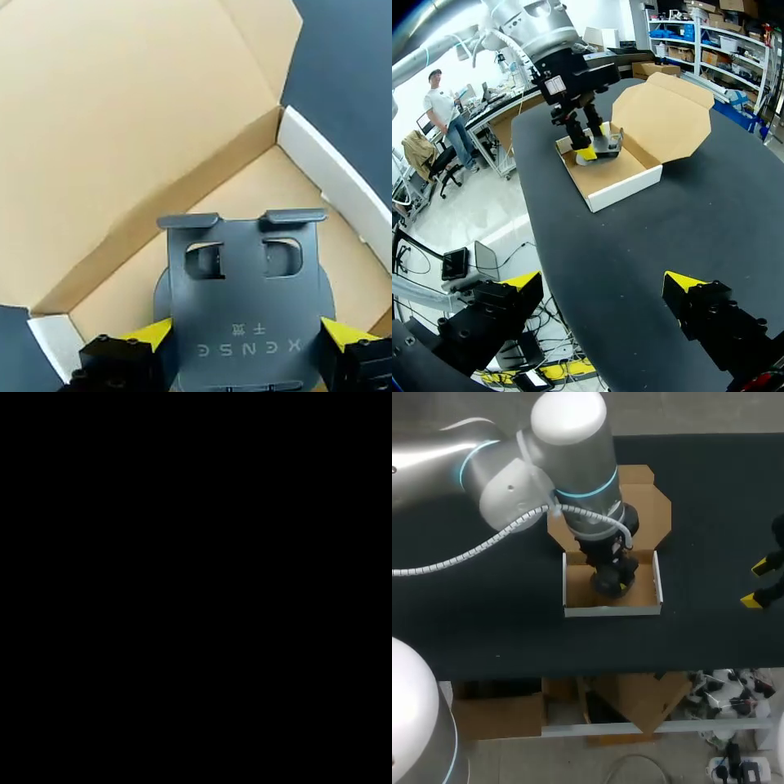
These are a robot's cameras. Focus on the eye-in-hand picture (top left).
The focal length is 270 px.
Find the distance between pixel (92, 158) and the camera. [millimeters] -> 118 mm
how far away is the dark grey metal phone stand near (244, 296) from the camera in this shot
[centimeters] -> 8.7 cm
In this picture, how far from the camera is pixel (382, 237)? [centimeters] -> 11.7 cm
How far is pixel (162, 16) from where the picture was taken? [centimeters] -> 10.7 cm
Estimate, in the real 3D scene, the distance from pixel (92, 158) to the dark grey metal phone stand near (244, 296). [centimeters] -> 9.0 cm
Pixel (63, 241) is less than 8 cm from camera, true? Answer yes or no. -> no
